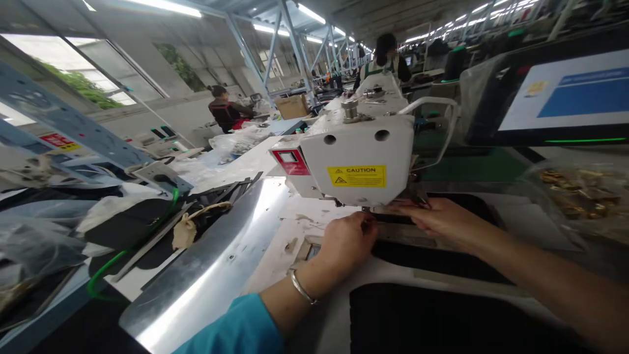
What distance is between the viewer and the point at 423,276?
21.8 centimetres

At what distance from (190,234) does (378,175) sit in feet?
1.57

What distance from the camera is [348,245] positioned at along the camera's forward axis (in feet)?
0.71

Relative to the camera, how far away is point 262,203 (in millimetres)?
1915

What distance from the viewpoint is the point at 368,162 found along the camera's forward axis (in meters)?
0.16

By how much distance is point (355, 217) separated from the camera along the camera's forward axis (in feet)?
0.80

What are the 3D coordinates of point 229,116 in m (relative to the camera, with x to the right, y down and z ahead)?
(-1.319, -1.228, 2.338)

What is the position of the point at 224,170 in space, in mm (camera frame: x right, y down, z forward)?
(-448, -52, 751)

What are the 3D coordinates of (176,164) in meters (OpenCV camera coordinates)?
(-0.916, -0.124, 1.020)

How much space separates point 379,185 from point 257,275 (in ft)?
0.98

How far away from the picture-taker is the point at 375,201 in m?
0.21

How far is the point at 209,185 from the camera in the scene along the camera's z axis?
658mm

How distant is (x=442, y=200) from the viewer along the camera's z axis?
0.762ft

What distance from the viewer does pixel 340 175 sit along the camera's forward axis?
0.18 metres
